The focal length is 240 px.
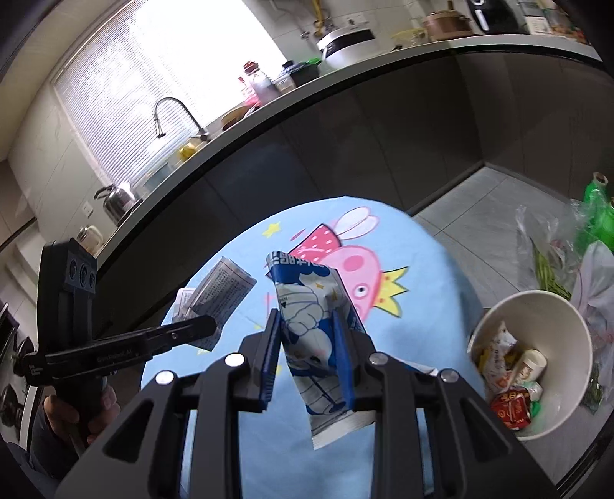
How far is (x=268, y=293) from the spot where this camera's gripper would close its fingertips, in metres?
0.223

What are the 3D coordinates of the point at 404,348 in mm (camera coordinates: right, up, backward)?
(84, -81, -183)

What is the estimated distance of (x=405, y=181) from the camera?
1.016 m

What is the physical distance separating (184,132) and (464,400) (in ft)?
5.027

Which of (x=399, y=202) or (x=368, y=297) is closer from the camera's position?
(x=368, y=297)

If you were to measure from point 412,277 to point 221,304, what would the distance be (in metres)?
0.189

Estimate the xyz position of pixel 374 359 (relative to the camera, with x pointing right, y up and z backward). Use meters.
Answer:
(0.024, -0.038, -0.077)

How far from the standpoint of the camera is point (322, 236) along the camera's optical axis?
1.226 feet

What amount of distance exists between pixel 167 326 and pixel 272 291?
0.628ft

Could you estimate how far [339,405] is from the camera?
0.365ft

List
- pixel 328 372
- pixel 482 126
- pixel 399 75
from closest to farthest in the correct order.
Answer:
pixel 328 372
pixel 399 75
pixel 482 126

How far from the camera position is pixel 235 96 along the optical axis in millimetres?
1077

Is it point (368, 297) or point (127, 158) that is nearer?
point (368, 297)

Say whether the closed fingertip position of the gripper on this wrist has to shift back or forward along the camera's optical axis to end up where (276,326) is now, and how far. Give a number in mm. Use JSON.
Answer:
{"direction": "back", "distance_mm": 26}

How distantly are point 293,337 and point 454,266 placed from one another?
7.95 inches

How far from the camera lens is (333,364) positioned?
113 millimetres

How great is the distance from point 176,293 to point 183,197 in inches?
18.95

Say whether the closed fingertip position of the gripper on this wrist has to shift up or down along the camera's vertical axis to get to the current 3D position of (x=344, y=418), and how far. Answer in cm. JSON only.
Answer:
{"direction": "down", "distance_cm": 5.6}

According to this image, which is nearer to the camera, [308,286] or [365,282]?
[308,286]

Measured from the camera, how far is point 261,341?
9.0 centimetres

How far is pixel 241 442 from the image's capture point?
18.2 centimetres

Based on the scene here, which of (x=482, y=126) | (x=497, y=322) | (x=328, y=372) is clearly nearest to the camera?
(x=328, y=372)

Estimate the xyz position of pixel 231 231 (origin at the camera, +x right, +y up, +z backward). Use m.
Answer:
(-0.313, 0.099, -0.931)

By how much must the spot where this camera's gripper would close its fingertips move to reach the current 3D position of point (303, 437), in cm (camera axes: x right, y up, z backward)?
(-0.5, -12.5, -3.5)

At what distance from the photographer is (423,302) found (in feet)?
0.671

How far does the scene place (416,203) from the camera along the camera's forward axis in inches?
43.22

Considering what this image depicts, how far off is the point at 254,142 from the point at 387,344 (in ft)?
2.650
